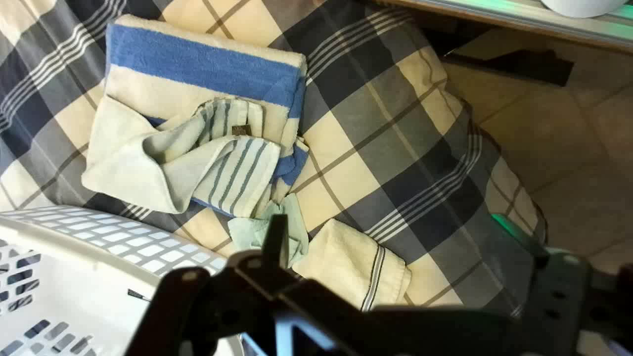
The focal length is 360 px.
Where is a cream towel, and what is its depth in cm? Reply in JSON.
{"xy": [341, 259], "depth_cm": 65.9}
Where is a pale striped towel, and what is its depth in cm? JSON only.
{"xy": [128, 168], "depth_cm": 62.6}
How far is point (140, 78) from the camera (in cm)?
64.8
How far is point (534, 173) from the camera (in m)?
1.28
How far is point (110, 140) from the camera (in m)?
0.66
